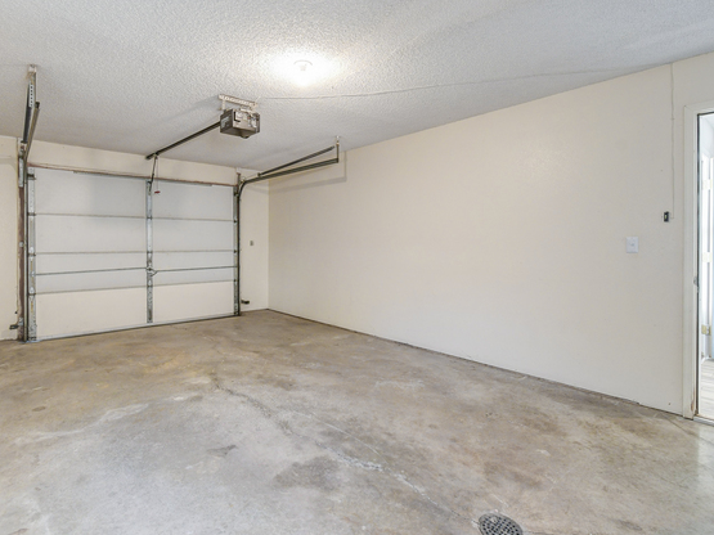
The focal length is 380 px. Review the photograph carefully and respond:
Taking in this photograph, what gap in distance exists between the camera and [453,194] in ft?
14.4

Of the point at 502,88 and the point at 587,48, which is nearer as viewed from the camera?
the point at 587,48

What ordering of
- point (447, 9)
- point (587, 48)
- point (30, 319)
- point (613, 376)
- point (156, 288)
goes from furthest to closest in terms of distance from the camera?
1. point (156, 288)
2. point (30, 319)
3. point (613, 376)
4. point (587, 48)
5. point (447, 9)

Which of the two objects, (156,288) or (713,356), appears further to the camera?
(156,288)

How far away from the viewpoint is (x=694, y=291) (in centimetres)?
291

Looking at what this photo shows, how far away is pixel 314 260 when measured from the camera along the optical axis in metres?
6.46

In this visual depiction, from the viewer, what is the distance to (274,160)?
6.21 m

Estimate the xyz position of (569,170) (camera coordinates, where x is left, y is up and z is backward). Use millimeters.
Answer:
(-1892, 868, -3494)

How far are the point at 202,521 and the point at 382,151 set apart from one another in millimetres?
4528

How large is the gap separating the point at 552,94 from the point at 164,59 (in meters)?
3.31

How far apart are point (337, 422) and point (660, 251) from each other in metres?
2.79

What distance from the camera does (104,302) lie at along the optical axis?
561 centimetres

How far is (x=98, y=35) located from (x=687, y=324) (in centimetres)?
463

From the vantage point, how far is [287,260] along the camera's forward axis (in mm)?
7098

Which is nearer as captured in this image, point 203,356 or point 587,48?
point 587,48

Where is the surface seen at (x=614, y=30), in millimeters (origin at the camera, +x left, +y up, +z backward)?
(-1660, 1534, -2537)

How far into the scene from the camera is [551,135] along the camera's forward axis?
11.8ft

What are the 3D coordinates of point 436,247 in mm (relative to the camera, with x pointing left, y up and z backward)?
(-940, 236, -4580)

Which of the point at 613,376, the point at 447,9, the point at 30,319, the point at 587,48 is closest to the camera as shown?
the point at 447,9

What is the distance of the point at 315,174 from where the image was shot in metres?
6.34

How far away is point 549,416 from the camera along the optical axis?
292 centimetres

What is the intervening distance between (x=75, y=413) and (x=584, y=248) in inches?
171

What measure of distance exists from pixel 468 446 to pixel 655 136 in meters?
2.73
